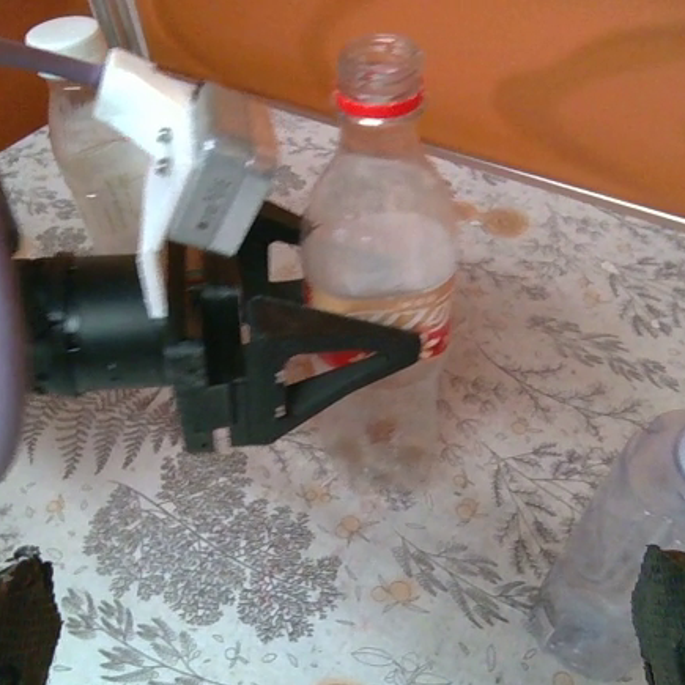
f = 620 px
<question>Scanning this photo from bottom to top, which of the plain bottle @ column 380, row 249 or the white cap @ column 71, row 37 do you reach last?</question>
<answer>the white cap</answer>
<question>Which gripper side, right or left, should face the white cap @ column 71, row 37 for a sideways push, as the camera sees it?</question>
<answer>left</answer>
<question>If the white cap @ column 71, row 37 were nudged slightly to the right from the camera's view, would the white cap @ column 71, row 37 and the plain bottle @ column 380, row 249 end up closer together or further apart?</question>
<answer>closer together</answer>
